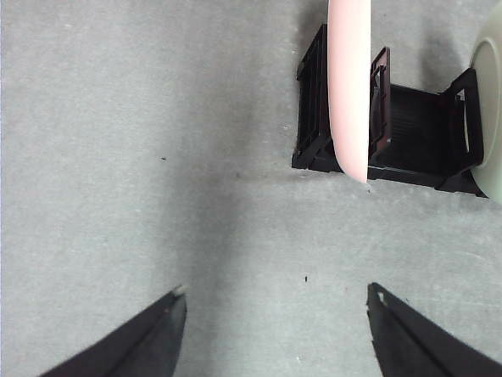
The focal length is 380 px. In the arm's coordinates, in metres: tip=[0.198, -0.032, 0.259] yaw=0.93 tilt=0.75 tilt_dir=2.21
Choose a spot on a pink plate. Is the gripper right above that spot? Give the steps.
Pink plate: at (349, 84)
Where the gripper would land: (211, 329)
Gap right in the picture ≈ 0.069 m
Gap up in the picture ≈ 0.149 m
Picture right, in the arm's axes = (cos(yaw), sin(yaw)) = (cos(0.93), sin(0.93)) = (0.598, 0.802)
Picture up, in the arm's axes = (-sin(yaw), cos(yaw)) = (-0.802, 0.598)
Move = gap right × picture right + gap up × picture up = 0.069 × (0.598, 0.802) + 0.149 × (-0.802, 0.598) = (-0.078, 0.144) m
Target = tip + move = (0.198, -0.032) + (-0.078, 0.144) = (0.120, 0.112) m
Distance to move = √((-0.078)² + 0.144²) = 0.164 m
Lined up (within 0.02 m)? 0.164 ≥ 0.02, so no
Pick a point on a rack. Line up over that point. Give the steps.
Rack: at (415, 128)
Where the gripper would land: (211, 329)
Gap right in the picture ≈ 0.222 m
Gap up in the picture ≈ 0.221 m
Picture right, in the arm's axes = (cos(yaw), sin(yaw)) = (cos(0.93), sin(0.93)) = (0.598, 0.802)
Picture up, in the arm's axes = (-sin(yaw), cos(yaw)) = (-0.802, 0.598)
Move = gap right × picture right + gap up × picture up = 0.222 × (0.598, 0.802) + 0.221 × (-0.802, 0.598) = (-0.044, 0.310) m
Target = tip + move = (0.198, -0.032) + (-0.044, 0.310) = (0.154, 0.278) m
Distance to move = √((-0.044)² + 0.310²) = 0.313 m
Already lined up (within 0.02 m)? 0.313 ≥ 0.02, so no
